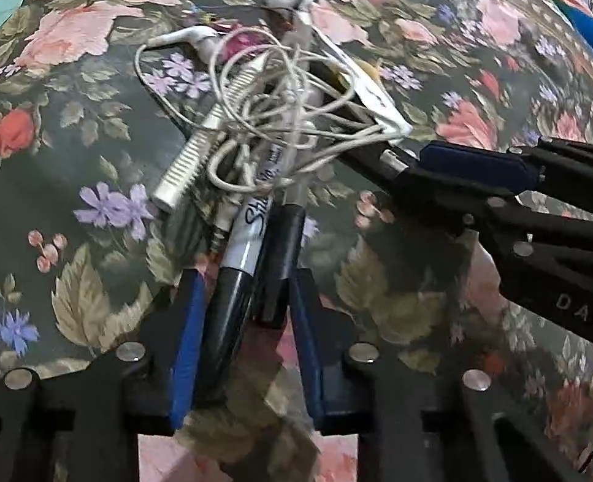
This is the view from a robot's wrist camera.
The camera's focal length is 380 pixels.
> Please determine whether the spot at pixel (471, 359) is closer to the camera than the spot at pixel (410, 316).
Nope
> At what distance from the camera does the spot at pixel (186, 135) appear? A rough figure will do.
5 in
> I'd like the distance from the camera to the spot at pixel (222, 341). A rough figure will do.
5 in
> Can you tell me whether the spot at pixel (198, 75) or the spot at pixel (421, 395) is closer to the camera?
The spot at pixel (421, 395)
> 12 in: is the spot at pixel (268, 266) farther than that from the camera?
Nope
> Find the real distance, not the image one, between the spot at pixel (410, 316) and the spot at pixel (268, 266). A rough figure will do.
2 in
